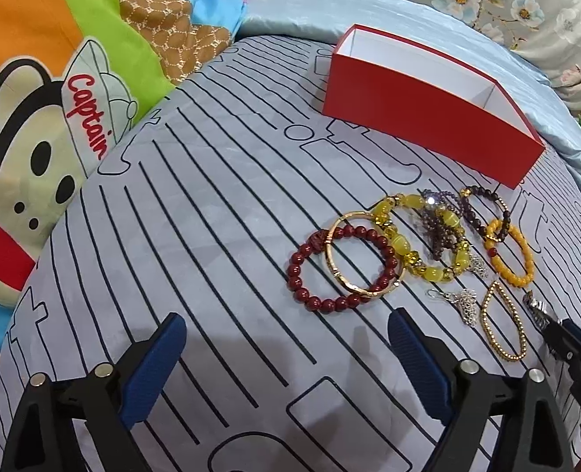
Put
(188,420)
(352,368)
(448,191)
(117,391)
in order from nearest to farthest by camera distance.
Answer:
(117,391), (188,420), (352,368), (448,191)

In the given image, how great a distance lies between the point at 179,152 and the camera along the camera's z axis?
0.194 metres

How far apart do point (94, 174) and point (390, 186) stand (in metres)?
0.244

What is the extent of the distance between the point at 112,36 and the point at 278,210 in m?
0.242

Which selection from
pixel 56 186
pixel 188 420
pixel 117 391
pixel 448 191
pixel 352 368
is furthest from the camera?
pixel 448 191

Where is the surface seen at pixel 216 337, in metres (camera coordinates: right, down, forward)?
(-0.038, 0.053, 0.130)

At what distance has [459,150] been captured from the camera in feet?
0.702

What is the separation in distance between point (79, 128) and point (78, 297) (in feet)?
0.462

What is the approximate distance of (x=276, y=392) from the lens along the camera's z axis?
0.386 ft

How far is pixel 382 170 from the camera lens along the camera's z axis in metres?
0.204

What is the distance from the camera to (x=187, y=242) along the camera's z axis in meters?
0.156

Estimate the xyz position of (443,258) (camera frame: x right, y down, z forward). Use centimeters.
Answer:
(10.7, 1.6, 16.8)

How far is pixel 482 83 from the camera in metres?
0.272

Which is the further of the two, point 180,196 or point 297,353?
point 180,196

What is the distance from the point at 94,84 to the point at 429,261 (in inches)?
11.81

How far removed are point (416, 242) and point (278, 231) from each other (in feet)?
0.311

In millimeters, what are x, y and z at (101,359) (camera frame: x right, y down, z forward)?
(-104, 69, 111)

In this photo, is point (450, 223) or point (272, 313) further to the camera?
point (450, 223)

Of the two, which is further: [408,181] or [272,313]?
[408,181]

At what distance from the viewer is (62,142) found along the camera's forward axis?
0.146m

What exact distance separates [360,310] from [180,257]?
10.9 centimetres

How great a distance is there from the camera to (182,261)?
0.491 feet

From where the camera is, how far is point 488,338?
13.7cm
